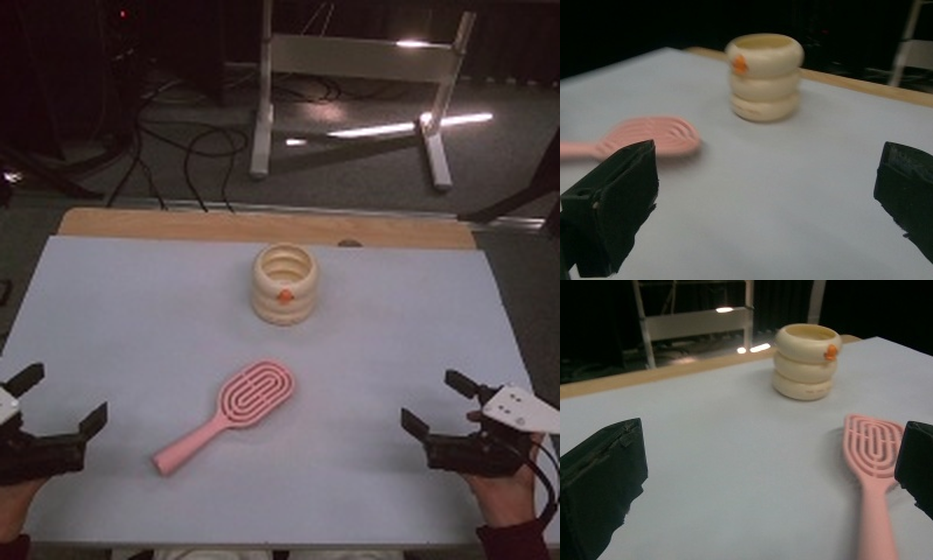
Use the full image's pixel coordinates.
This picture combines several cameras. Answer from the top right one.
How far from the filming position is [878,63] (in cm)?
168.2

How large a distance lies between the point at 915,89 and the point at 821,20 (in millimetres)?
826

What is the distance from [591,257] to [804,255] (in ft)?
0.554

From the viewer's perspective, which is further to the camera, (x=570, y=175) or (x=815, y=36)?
(x=815, y=36)

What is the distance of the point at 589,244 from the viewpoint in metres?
0.061

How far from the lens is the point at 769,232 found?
21.4 centimetres

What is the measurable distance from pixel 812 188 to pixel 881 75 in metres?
1.790

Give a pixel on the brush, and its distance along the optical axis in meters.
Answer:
[610, 140], 0.289 meters

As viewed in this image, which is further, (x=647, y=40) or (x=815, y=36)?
(x=815, y=36)

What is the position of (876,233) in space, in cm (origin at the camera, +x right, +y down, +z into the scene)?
(10.6, 7.6, 20.8)

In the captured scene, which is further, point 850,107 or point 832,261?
point 850,107

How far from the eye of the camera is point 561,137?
0.352m

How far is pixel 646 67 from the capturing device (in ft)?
1.908

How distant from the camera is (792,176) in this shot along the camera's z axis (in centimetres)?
26.7

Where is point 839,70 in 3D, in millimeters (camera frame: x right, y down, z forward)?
(716, -538, 1977)

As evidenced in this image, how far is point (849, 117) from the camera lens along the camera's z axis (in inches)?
14.13

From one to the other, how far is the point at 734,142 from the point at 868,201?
16.3cm

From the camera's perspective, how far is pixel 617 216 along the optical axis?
0.066m
